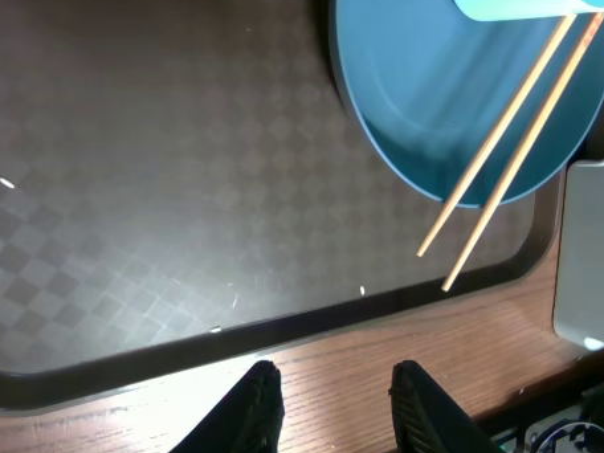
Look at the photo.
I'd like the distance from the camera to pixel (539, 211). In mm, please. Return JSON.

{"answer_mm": 332}

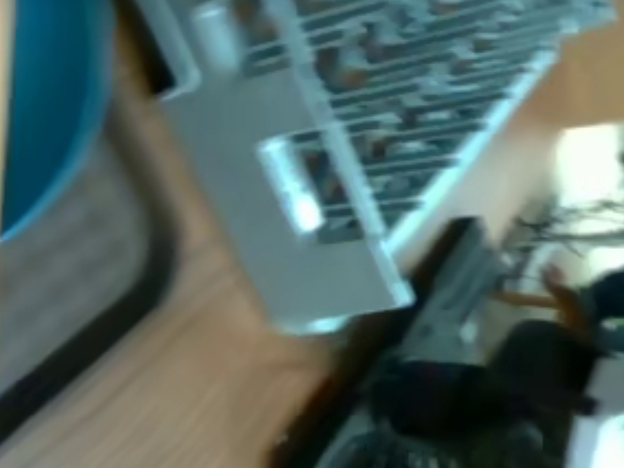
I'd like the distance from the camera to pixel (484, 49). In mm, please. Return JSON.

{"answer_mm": 628}

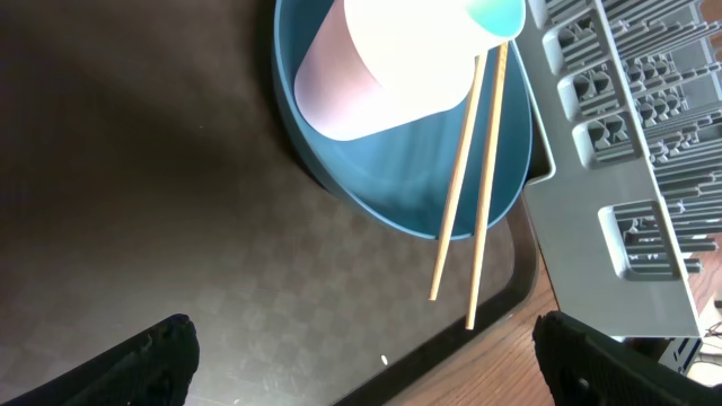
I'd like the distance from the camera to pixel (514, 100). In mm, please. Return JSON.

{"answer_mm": 278}

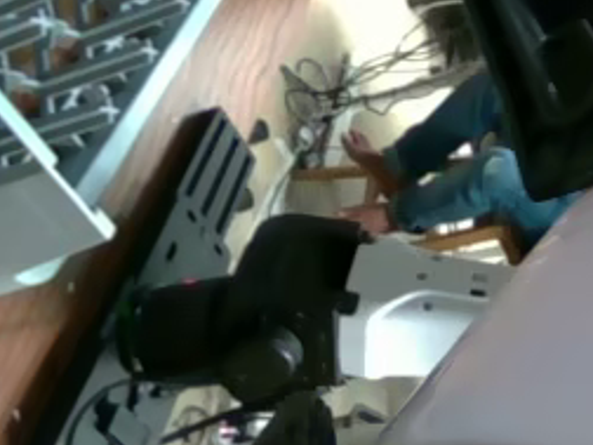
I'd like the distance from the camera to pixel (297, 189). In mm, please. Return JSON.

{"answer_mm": 2473}

